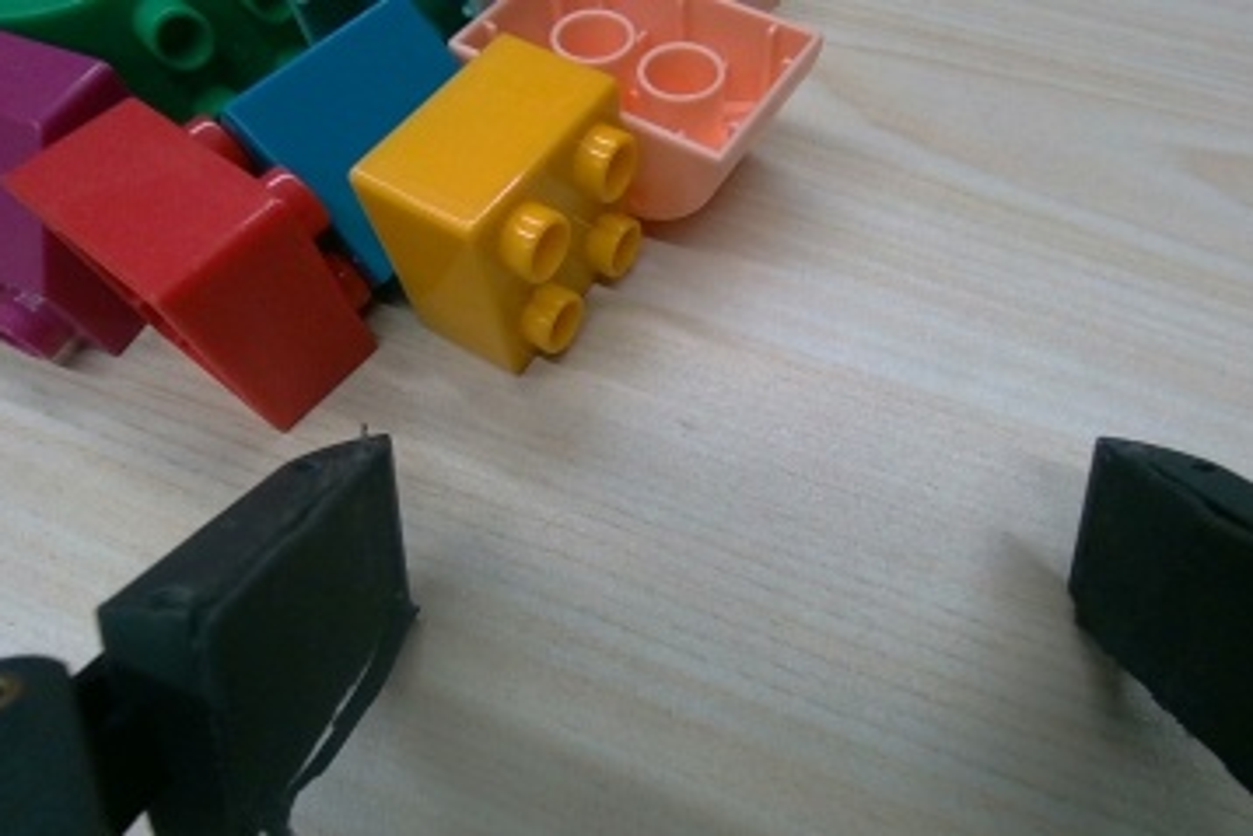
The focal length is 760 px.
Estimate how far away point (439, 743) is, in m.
0.091
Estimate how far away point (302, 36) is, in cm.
13.1
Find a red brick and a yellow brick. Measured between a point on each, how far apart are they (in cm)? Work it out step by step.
Red brick: pixel (194, 246), depth ≈ 8.7 cm
Yellow brick: pixel (491, 211), depth ≈ 8.8 cm
Gap in the image plane ≈ 3.4 cm
Depth gap = 8.8 - 8.7 = 0.1 cm
Straight-line distance = sqrt(gap in the image plane^2 + depth gap^2) = sqrt(3.4^2 + 0.1^2) = 3.4 cm
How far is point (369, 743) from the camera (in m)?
0.091
